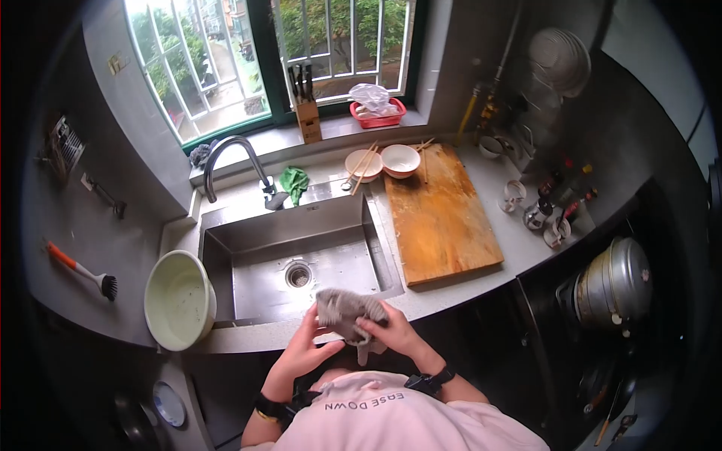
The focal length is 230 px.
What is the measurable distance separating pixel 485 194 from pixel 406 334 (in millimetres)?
655

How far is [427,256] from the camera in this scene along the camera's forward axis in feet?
2.081

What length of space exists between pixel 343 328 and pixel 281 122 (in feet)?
2.539

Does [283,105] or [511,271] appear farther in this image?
[283,105]

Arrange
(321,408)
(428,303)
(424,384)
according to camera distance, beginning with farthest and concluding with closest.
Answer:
(428,303), (424,384), (321,408)

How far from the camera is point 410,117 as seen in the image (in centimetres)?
91.6

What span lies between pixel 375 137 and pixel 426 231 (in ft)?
1.321

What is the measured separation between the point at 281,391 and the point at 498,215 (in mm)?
829

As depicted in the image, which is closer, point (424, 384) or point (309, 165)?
point (424, 384)

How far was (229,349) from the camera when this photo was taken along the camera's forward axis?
49.8 cm

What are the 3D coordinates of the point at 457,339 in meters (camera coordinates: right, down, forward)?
(0.506, 0.720, 1.167)

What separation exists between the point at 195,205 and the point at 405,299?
2.785ft

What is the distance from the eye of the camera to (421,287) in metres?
0.628

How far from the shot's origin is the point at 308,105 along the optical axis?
0.639 meters

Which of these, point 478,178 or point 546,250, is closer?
point 546,250

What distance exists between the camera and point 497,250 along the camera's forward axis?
0.645m

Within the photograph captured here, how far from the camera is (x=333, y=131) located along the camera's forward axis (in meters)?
1.064

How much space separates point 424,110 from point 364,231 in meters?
0.549

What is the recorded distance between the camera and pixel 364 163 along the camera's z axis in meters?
0.763

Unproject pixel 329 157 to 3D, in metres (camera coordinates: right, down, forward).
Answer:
(-0.163, -0.229, 0.855)

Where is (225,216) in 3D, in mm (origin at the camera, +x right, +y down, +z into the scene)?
(-549, -6, 743)

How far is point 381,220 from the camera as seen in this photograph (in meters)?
0.748

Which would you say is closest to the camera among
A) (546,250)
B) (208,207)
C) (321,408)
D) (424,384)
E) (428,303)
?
(321,408)
